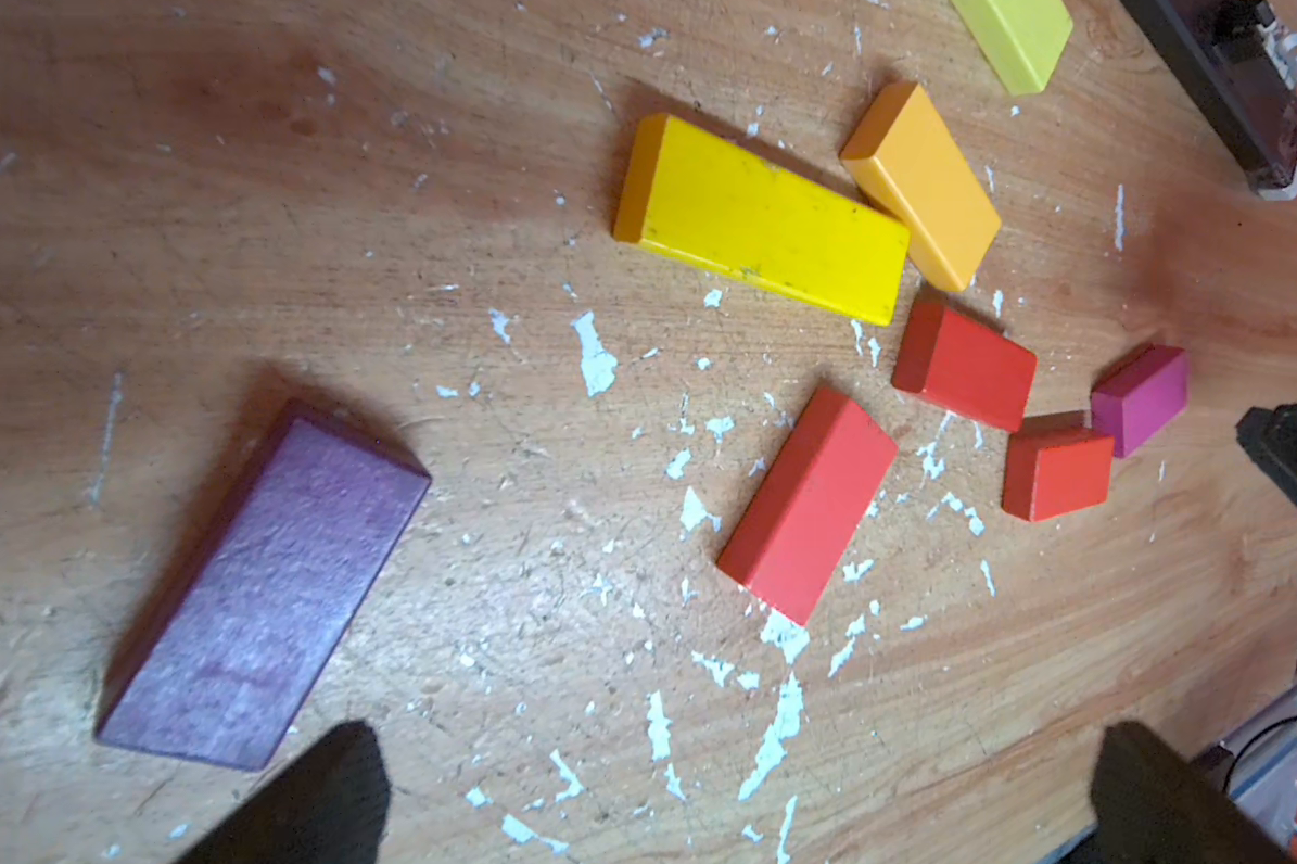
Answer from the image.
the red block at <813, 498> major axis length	6.0 centimeters
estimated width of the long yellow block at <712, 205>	2.9 centimeters
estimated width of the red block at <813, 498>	3.3 centimeters
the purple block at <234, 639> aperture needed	2.9 centimeters
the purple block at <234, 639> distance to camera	13.1 centimeters
